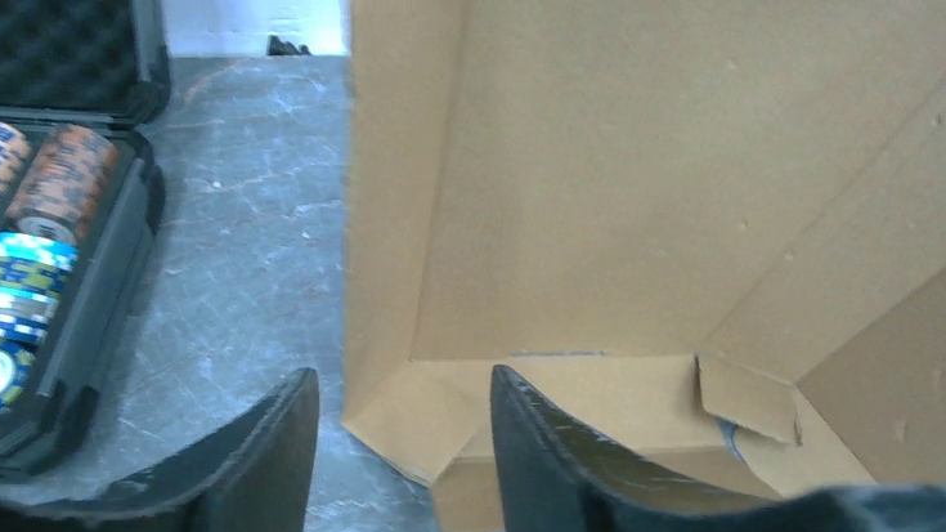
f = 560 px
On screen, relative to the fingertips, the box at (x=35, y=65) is higher.
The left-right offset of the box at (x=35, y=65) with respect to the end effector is 0.232 metres left.
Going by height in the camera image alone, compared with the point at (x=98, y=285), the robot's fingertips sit lower.
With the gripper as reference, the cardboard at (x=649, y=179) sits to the right.
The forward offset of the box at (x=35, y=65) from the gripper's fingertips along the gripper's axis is 0.260 metres.
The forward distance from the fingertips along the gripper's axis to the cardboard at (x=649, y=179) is 0.109 metres.
